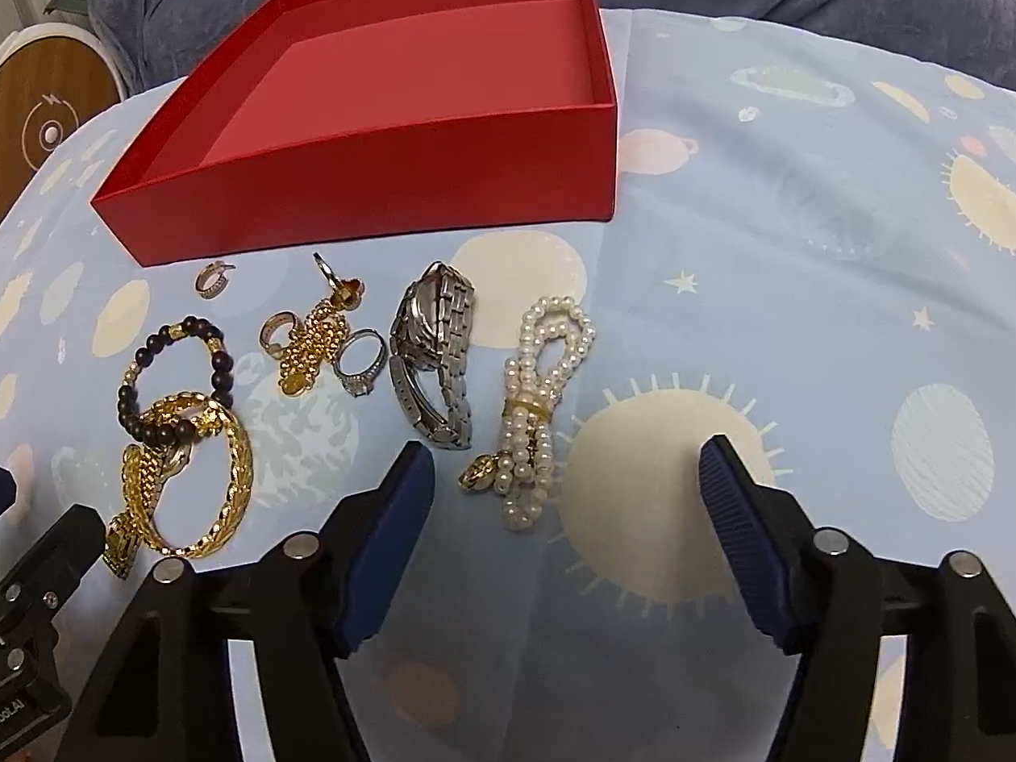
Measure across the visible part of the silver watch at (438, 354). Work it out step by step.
True size ~ 2.4 cm
Opposite edges: (389, 353), (467, 356)
Size in pixels = sqrt((467 - 389)**2 + (356 - 353)**2) = 78 px
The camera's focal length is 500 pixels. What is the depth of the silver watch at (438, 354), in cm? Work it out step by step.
Depth = focal length * true size / size in pixels = 500 * 2.4 / 78 = 15.4 cm
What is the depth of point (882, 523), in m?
0.11
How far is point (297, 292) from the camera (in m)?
0.17
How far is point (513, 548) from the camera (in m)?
0.12
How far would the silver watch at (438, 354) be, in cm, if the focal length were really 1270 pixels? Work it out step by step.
Depth = focal length * true size / size in pixels = 1270 * 2.4 / 78 = 39.1 cm
